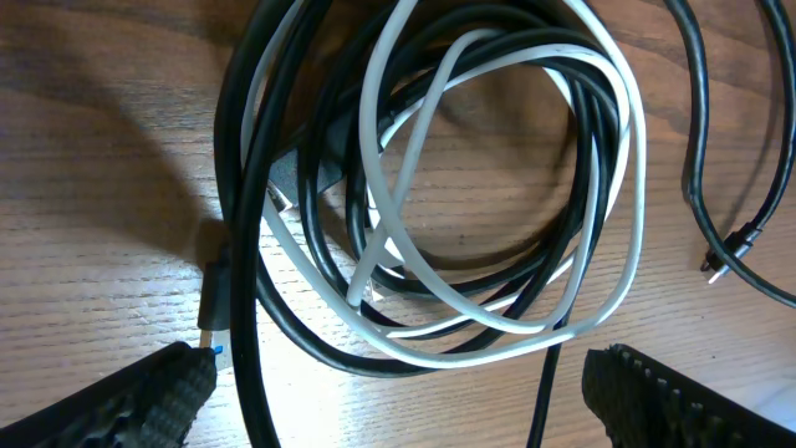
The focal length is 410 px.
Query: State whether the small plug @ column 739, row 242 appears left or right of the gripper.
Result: Right
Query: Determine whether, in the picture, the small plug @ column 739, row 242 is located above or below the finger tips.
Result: Above
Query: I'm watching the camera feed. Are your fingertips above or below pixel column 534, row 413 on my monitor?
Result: Above
